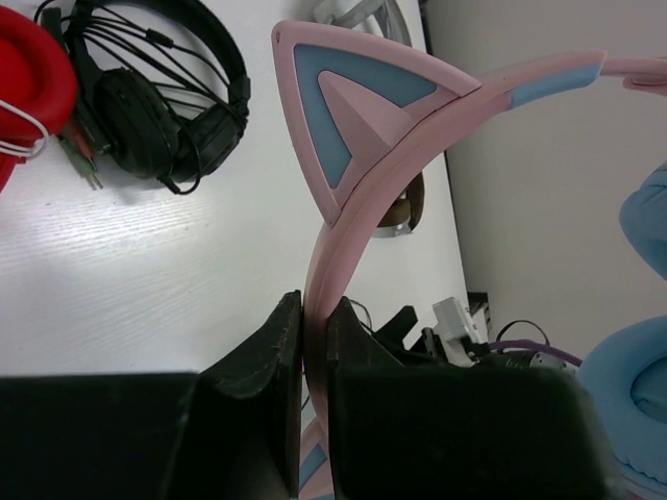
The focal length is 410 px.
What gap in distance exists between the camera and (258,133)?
0.495m

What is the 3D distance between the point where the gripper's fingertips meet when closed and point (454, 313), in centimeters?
26.9

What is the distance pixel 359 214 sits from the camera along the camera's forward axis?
0.370ft

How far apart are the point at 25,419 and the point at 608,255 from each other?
100.4 centimetres

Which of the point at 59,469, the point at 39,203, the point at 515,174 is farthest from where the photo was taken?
the point at 515,174

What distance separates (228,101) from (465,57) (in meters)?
0.717

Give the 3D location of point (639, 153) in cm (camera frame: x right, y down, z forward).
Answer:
(57.9, -18.6, 77.5)

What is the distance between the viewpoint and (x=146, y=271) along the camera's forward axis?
1.260 feet

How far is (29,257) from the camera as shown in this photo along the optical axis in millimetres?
315

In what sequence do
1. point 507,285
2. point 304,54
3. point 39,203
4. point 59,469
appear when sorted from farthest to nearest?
point 507,285 > point 39,203 > point 304,54 > point 59,469

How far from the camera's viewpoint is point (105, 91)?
31.0cm

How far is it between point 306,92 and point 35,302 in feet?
1.062

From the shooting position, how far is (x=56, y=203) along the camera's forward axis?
1.082 ft

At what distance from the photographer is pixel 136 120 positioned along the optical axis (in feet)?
1.031

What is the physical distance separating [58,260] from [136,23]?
23.0cm

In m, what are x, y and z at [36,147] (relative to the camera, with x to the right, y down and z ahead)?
(-0.226, -0.078, 0.304)

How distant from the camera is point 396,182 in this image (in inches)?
4.33

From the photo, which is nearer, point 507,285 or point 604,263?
point 604,263

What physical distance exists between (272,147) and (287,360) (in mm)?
457

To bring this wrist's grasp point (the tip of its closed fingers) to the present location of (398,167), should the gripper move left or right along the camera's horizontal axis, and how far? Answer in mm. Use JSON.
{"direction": "right", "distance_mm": 23}

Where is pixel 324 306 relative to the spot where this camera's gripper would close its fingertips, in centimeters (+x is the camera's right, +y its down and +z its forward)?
(0.3, -0.2, -2.8)

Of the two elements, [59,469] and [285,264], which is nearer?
[59,469]

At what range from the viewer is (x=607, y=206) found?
82.9 cm

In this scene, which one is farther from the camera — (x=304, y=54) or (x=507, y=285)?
(x=507, y=285)

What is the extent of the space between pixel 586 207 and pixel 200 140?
81.3 cm

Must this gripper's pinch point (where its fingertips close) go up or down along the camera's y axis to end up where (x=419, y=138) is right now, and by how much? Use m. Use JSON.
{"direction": "up", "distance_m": 0.047}

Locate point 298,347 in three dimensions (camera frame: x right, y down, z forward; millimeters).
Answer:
(-10, 25, 104)
